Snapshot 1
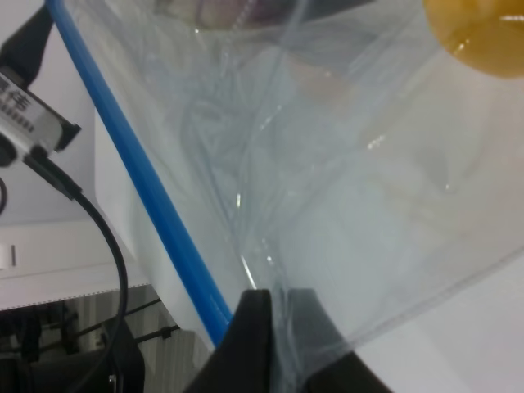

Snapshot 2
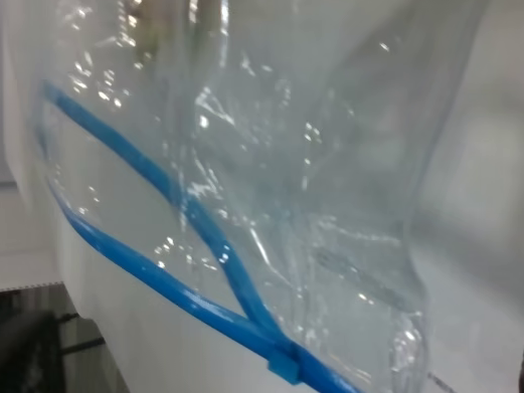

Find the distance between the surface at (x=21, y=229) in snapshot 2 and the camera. Approximately 51.3 inches.
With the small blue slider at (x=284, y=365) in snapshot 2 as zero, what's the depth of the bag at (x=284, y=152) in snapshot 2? Depth difference is 2.4 inches.
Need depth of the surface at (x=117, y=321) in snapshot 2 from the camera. The camera is 17.8 inches from the surface at (x=117, y=321) in snapshot 2.
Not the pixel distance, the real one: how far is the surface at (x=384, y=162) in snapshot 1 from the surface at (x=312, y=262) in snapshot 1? 3.0 inches or so.
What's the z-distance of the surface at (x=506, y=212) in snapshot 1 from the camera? 8.7 inches.
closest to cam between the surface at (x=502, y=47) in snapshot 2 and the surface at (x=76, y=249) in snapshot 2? That's the surface at (x=502, y=47) in snapshot 2.
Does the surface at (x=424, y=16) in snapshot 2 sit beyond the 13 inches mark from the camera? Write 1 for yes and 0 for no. 0
